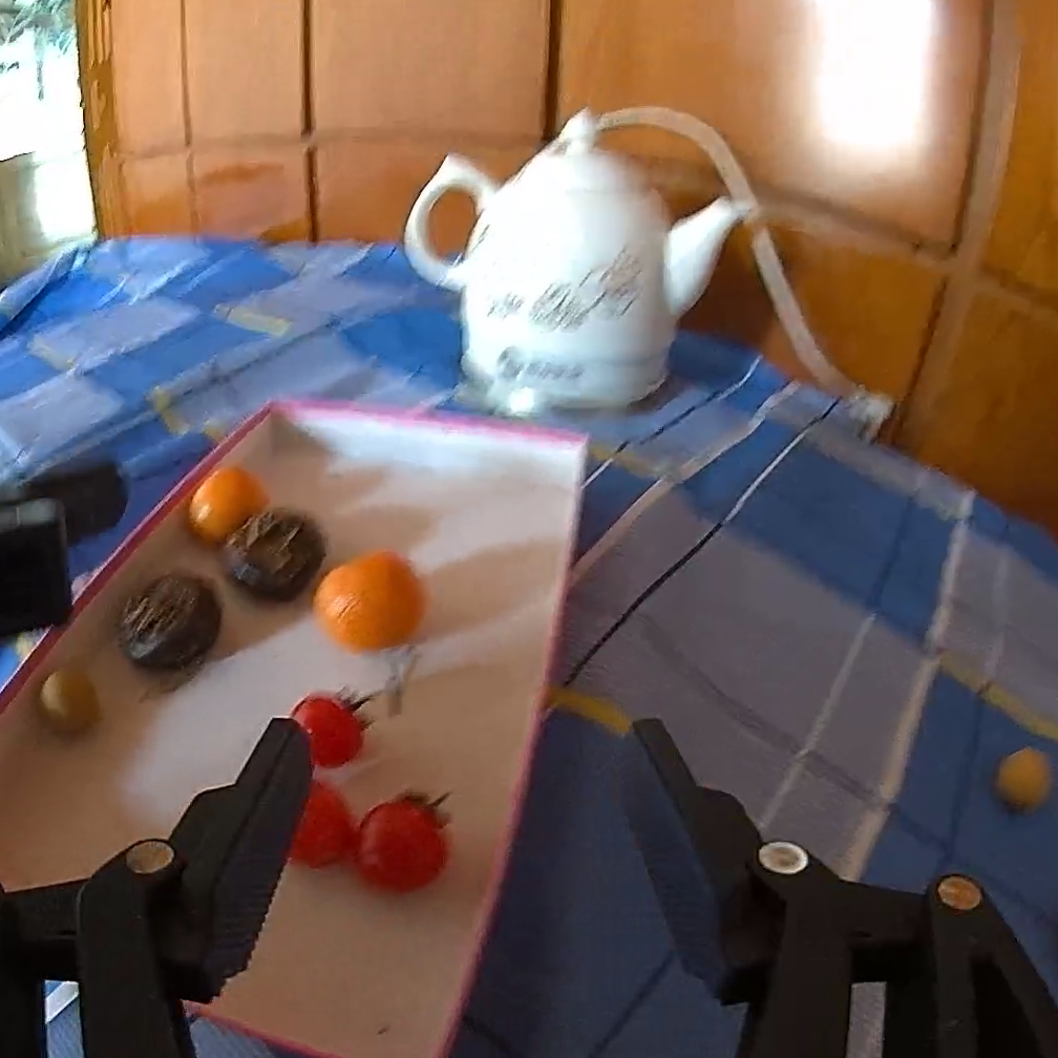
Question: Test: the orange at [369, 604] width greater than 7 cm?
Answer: Nope

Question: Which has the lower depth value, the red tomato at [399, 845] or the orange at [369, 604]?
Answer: red tomato

